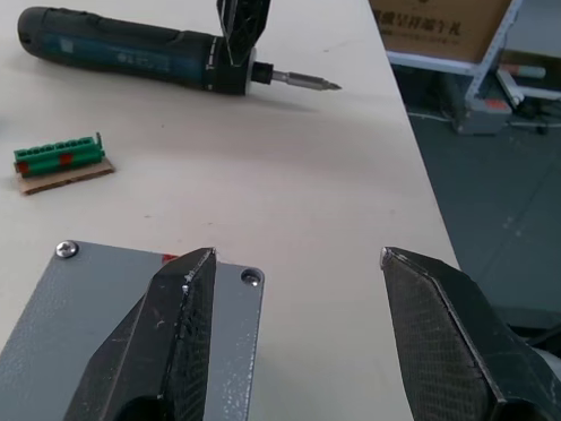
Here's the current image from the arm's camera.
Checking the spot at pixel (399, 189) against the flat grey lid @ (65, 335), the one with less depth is the flat grey lid @ (65, 335).
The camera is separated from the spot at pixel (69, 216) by twenty-three centimetres.
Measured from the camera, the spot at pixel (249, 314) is fifteen centimetres away.
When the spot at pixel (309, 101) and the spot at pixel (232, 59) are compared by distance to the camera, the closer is the spot at pixel (232, 59).
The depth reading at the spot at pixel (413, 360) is eight centimetres.
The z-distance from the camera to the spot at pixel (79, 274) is fifteen centimetres.
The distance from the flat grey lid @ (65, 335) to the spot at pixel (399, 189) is twenty-two centimetres.
